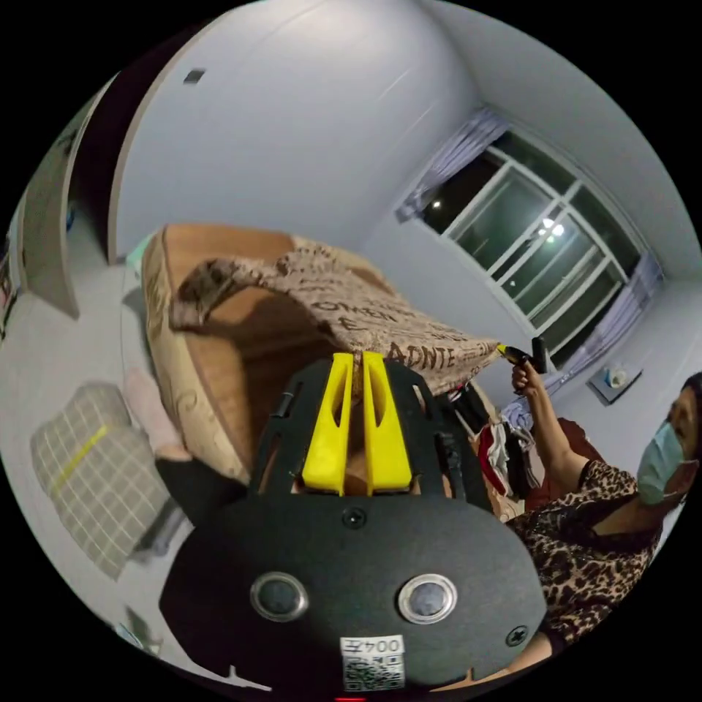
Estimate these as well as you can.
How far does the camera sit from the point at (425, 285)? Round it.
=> About 254 centimetres.
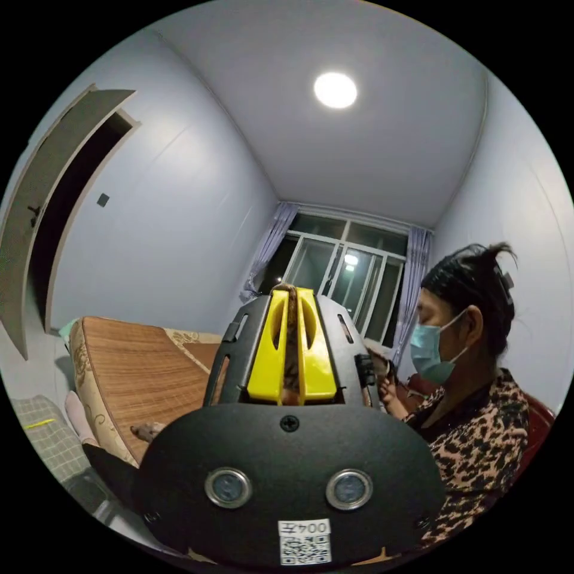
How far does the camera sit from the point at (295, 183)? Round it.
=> About 292 centimetres.
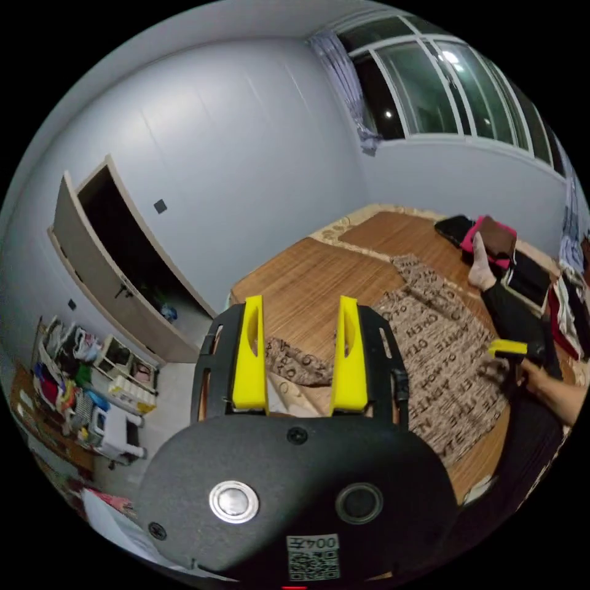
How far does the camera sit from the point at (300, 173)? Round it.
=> About 185 centimetres.
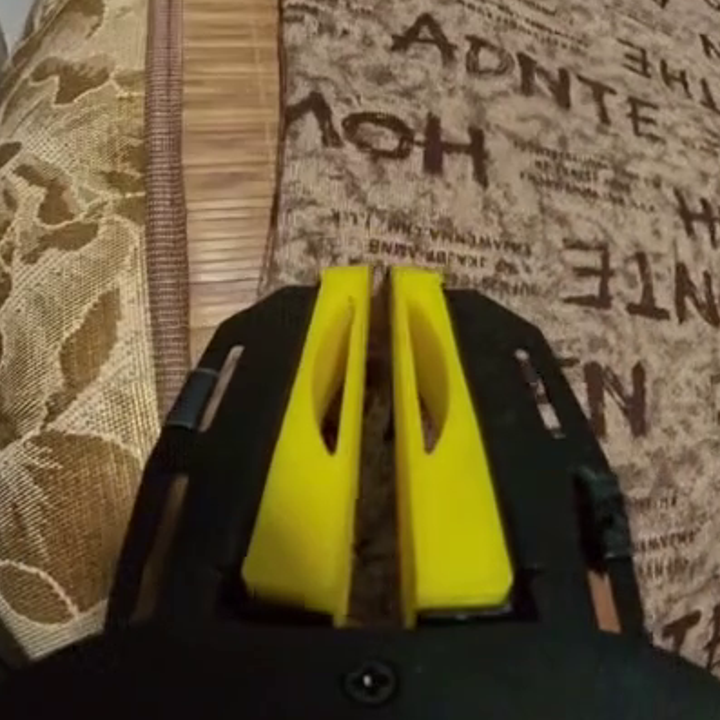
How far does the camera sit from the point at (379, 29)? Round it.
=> About 23 centimetres.
